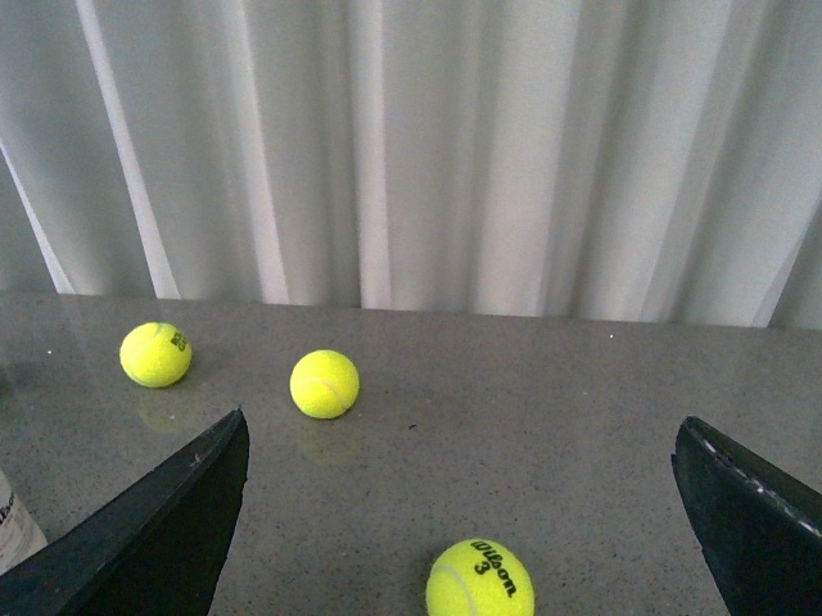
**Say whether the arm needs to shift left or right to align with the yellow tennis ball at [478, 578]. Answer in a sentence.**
The yellow tennis ball at [478, 578] is positioned to the gripper's right.

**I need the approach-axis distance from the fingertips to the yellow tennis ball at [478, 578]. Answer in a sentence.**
For the fingertips to be even with the yellow tennis ball at [478, 578], the arm must advance 10 cm.

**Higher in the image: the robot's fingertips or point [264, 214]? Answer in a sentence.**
Point [264, 214] is higher in the image.

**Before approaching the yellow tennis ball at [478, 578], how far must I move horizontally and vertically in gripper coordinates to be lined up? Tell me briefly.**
It's 3 cm right and 21 cm down.

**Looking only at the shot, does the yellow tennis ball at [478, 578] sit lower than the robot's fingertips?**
Yes.

